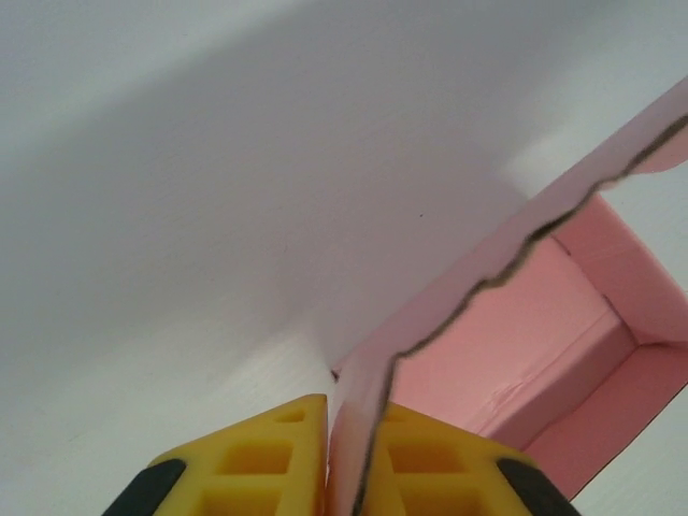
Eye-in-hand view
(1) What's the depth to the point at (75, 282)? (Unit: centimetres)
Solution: 20.2 centimetres
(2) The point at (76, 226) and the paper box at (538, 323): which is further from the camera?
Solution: the paper box at (538, 323)
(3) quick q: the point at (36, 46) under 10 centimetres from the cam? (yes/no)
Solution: no
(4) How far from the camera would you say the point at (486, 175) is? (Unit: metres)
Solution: 0.254 metres
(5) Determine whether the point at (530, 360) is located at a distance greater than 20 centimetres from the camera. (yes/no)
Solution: yes
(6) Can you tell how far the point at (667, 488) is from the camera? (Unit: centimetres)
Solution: 24.1 centimetres
